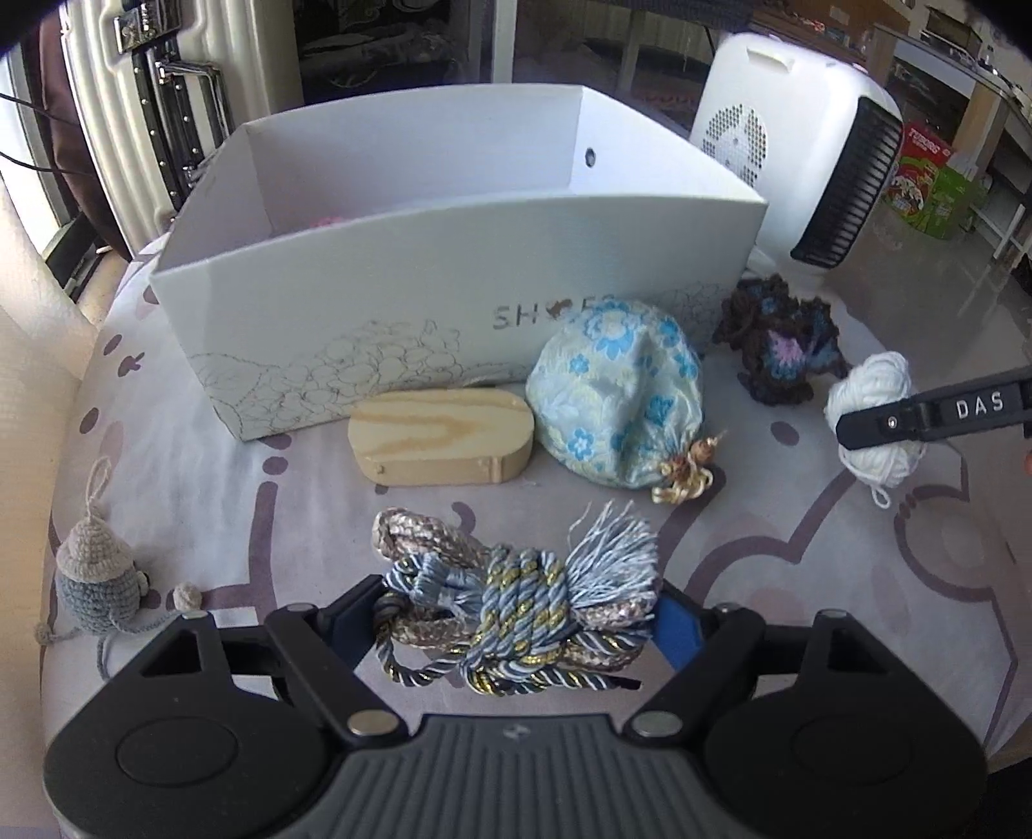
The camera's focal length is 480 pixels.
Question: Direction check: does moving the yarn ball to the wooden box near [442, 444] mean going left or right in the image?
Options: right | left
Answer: left

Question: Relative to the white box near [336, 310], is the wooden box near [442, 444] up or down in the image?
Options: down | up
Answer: down

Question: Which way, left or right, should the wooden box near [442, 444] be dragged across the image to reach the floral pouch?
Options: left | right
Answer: right

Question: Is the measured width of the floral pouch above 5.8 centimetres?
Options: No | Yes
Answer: Yes

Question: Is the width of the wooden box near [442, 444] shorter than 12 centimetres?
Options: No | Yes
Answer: Yes

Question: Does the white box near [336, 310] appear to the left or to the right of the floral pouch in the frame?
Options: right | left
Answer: left

